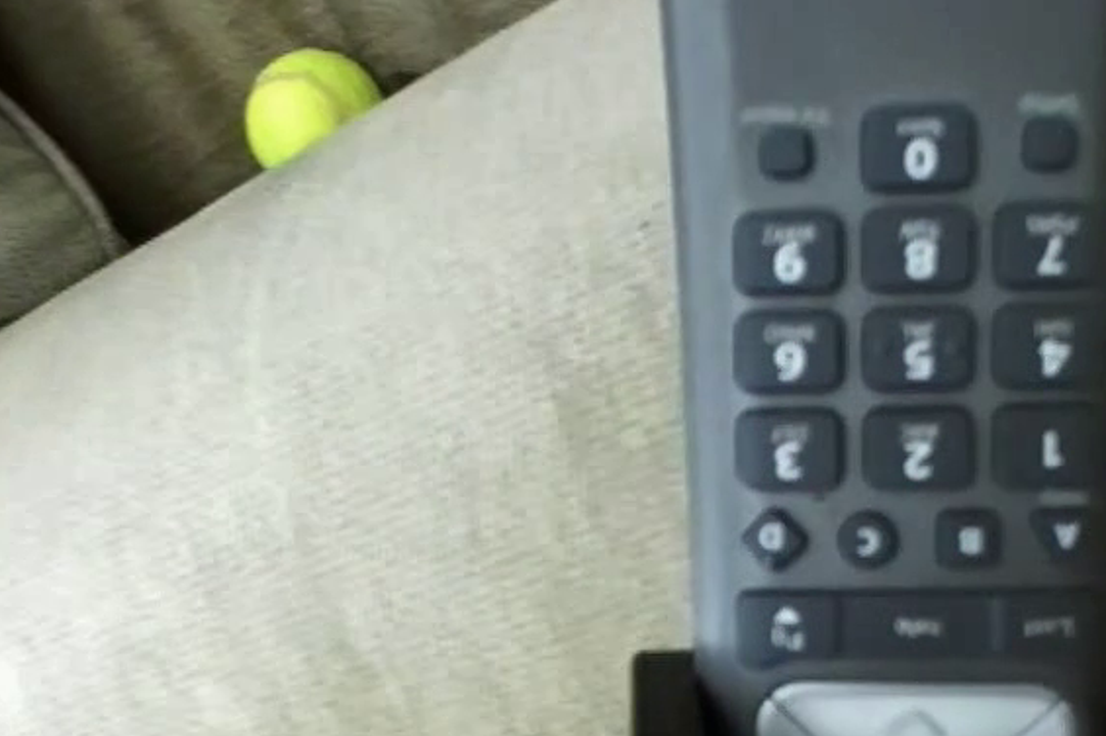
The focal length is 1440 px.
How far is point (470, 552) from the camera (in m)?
0.399
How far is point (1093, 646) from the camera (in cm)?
15.0
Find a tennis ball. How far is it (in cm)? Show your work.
Location: (318, 91)
Edge pixels: (248, 133), (354, 63)
Apparent size = √((354 - 248)² + (133 - 63)²) = 127 px
Physical size ≈ 6.0 cm
Depth = focal length · physical size / apparent size = 1440 · 6.0 / 127 = 68.0 cm
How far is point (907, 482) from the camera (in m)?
0.148
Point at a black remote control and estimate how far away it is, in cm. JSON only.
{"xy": [911, 51], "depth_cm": 14.1}
